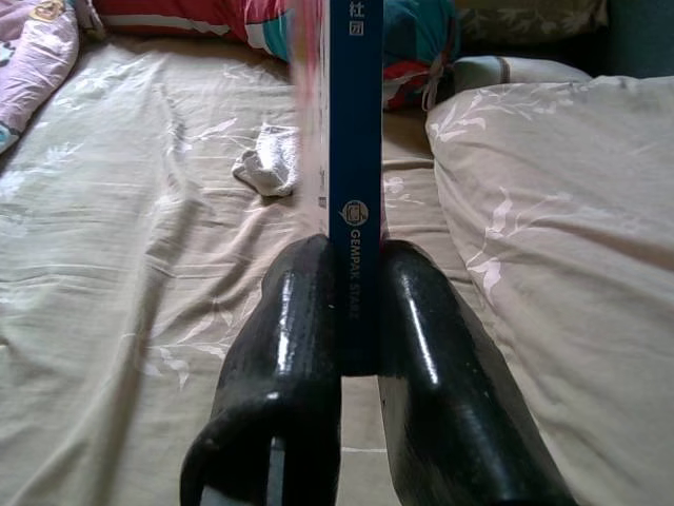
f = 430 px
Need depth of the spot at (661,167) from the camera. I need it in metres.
~0.399 m.
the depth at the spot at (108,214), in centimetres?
~51.5 cm.
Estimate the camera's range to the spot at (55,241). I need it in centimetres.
~48.2 cm.
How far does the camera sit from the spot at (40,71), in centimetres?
~71.0 cm.
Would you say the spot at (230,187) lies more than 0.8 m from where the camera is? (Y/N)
N.
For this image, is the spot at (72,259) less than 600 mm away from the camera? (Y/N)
Y.
